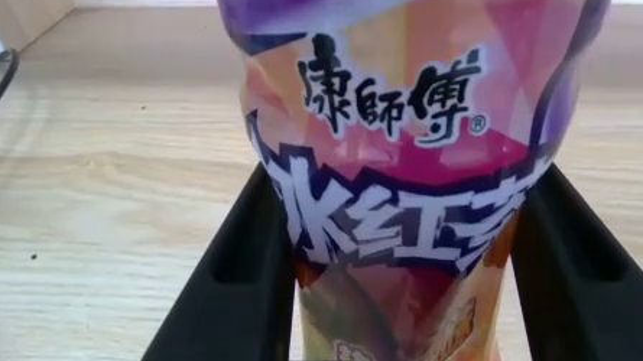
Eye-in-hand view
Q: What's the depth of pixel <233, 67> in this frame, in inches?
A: Roughly 14.9 inches.
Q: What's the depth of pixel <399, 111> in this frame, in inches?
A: Roughly 2.6 inches.
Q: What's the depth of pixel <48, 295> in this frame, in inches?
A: Roughly 9.5 inches.
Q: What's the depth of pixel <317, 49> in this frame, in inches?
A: Roughly 2.5 inches.
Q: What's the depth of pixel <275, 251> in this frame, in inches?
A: Roughly 3.5 inches.
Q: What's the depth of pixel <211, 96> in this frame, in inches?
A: Roughly 13.9 inches.
